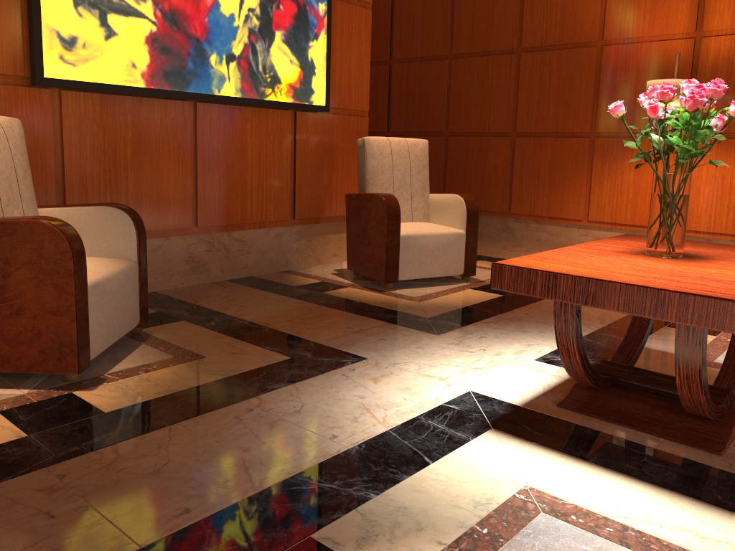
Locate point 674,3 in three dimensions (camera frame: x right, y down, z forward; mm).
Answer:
(2516, -2019, 5216)

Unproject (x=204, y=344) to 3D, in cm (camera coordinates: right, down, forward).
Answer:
(-72, 42, 281)

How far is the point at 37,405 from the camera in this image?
210cm

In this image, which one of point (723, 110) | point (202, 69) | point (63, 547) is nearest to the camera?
point (63, 547)

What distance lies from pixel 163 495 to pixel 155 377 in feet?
2.84

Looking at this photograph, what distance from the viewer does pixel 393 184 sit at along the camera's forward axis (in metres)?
4.41

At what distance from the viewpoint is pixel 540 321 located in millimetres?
3374

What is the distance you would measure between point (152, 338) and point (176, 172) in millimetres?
1242

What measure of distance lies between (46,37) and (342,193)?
2.31 meters

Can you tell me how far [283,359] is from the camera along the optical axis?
263 cm

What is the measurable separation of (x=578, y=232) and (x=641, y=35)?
179 cm

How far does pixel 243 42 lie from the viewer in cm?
392

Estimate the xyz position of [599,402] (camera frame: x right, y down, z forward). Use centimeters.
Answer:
(81, 53, 221)

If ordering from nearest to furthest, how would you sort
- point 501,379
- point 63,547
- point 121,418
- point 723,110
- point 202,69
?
point 63,547 < point 121,418 < point 501,379 < point 202,69 < point 723,110

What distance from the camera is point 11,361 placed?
2.26 meters

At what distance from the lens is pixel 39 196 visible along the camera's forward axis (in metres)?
3.19

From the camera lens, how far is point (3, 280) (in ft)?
7.26

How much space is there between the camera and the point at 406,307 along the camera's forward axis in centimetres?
358

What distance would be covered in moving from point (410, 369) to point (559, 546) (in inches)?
46.2

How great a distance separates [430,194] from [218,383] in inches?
103

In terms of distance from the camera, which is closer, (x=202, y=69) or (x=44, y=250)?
(x=44, y=250)

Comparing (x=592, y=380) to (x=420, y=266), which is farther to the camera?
(x=420, y=266)

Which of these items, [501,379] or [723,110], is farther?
[723,110]
